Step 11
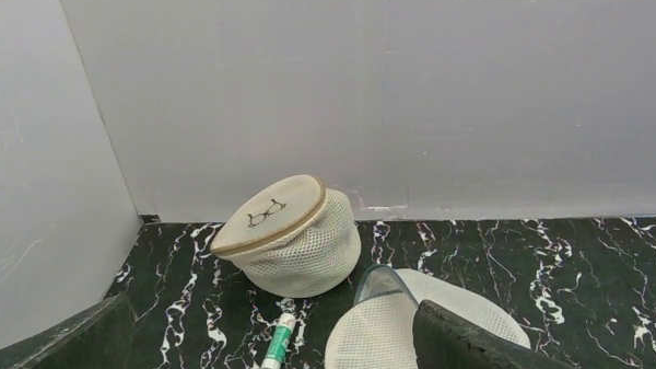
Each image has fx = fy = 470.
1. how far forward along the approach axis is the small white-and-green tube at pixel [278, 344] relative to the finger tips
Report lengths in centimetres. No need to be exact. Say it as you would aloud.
Eighteen centimetres.
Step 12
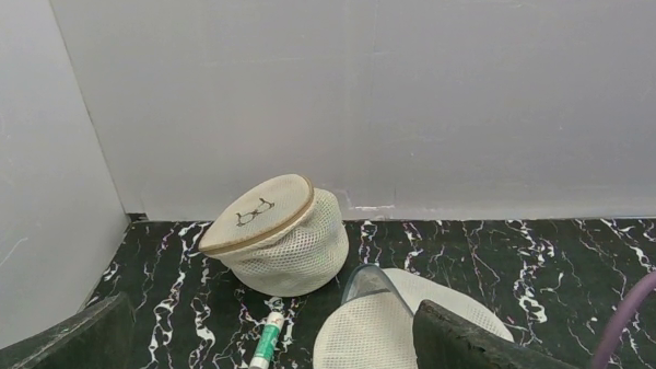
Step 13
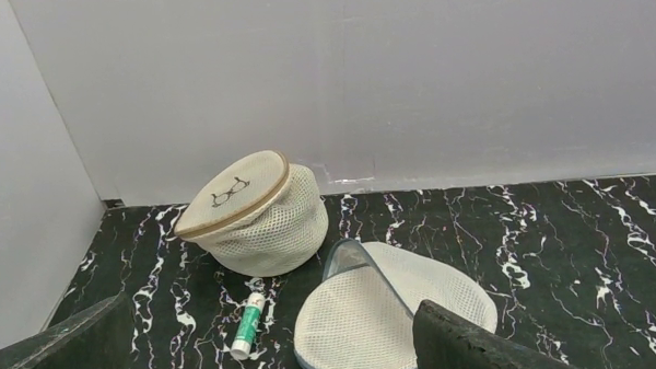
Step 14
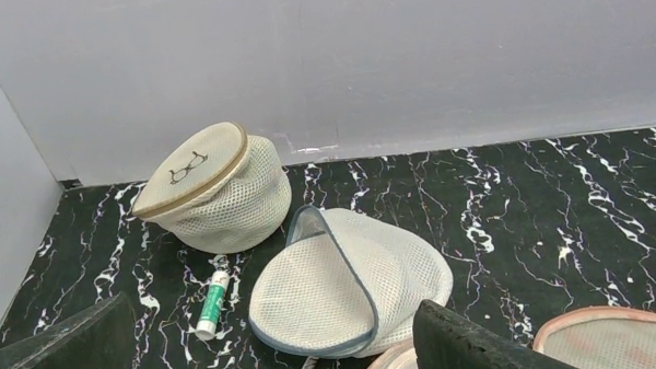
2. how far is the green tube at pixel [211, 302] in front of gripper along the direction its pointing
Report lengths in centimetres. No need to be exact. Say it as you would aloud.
Twenty centimetres.
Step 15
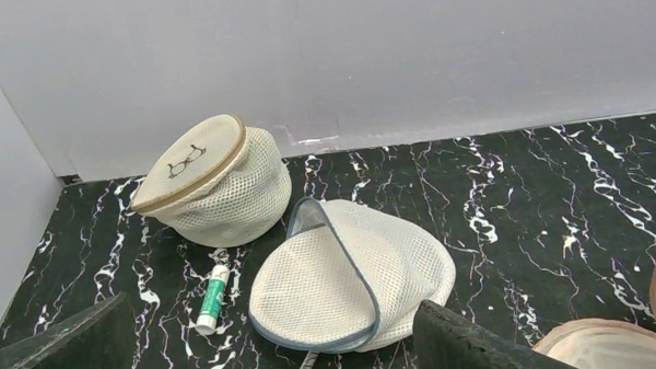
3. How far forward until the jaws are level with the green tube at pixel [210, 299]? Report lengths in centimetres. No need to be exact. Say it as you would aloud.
Twenty centimetres.
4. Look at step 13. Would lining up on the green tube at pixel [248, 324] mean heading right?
No.
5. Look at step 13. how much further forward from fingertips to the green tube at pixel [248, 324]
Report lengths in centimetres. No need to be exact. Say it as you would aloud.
Nineteen centimetres.
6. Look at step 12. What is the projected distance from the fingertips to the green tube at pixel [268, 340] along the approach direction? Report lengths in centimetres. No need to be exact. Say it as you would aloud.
Eighteen centimetres.
